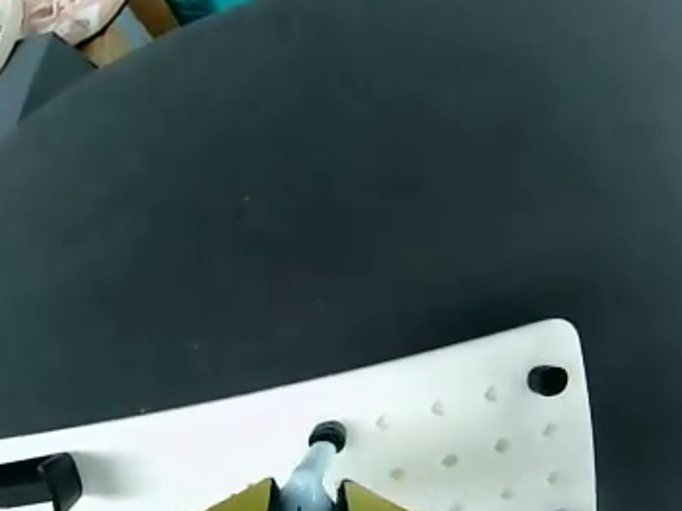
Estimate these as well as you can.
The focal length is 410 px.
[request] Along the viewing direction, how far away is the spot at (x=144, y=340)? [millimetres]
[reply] Roughly 151 mm.
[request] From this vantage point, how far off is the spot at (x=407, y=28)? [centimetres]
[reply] Somewhere near 17.2 cm.
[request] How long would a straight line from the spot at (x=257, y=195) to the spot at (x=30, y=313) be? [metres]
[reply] Somewhere around 0.128 m.
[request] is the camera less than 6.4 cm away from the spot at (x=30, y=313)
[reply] Nope.
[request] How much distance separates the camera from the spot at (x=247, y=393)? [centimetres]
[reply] The spot at (x=247, y=393) sits about 14.4 cm away.
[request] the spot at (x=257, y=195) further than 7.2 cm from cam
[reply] Yep.
